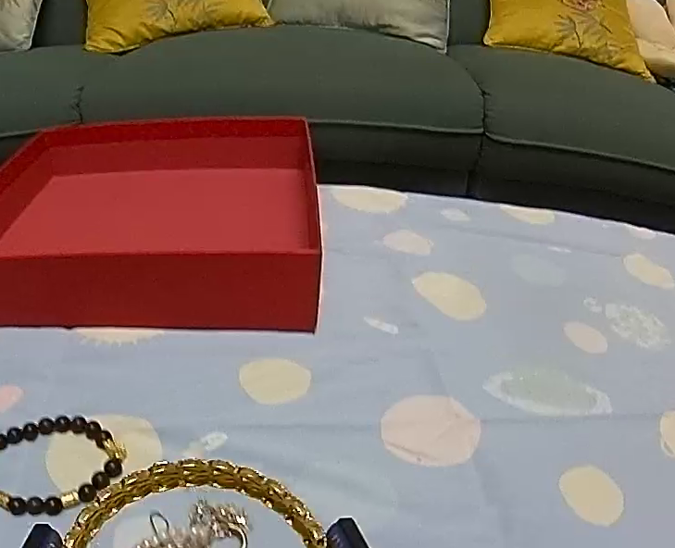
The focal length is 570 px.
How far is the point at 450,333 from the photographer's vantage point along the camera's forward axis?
313 millimetres

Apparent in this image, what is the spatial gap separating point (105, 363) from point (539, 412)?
0.725 feet

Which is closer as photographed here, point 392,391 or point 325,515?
point 325,515

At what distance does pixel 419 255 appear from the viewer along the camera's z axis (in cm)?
38.2

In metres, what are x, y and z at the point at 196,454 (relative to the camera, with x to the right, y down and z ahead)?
(-0.059, 0.077, 0.228)

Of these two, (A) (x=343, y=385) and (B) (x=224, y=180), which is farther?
(B) (x=224, y=180)

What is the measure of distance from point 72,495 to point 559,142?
945 millimetres

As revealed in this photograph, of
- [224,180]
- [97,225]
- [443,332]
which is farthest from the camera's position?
[224,180]

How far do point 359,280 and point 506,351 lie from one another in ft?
0.323

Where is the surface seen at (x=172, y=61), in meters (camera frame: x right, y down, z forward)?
(-0.275, -0.397, 0.964)

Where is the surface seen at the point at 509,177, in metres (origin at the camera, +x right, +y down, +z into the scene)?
(0.314, -0.180, 0.991)

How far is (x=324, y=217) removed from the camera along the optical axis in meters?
0.418

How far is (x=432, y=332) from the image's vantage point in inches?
12.29

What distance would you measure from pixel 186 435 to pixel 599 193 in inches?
38.00

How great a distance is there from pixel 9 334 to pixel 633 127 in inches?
41.22

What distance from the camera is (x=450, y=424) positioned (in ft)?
0.839

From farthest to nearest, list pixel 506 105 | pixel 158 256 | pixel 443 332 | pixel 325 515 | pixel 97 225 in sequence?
1. pixel 506 105
2. pixel 97 225
3. pixel 443 332
4. pixel 158 256
5. pixel 325 515

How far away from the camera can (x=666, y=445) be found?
0.255m

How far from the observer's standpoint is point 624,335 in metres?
0.332

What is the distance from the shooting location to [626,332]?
1.096ft

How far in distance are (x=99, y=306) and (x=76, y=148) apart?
0.246 meters

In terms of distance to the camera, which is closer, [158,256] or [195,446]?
[195,446]

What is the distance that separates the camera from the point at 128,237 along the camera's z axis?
38.2 cm
